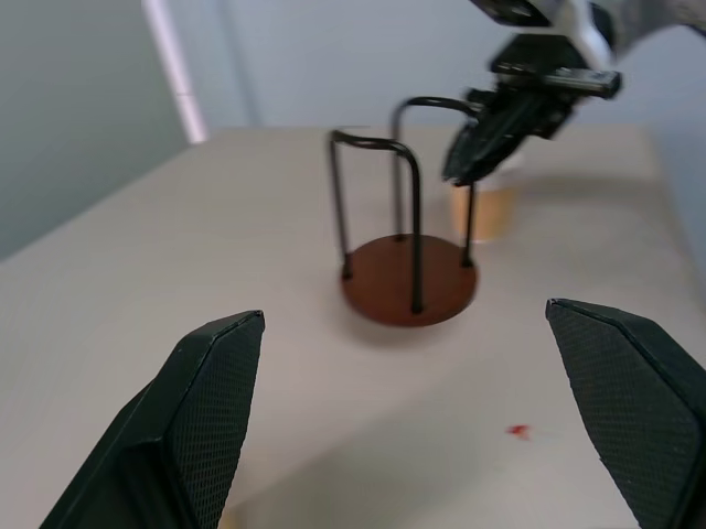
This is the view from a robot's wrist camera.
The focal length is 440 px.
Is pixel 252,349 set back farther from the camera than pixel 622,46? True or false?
False.
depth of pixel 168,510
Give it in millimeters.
62 millimetres.
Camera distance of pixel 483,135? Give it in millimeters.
294 millimetres.
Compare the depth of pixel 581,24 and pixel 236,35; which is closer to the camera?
Pixel 581,24.
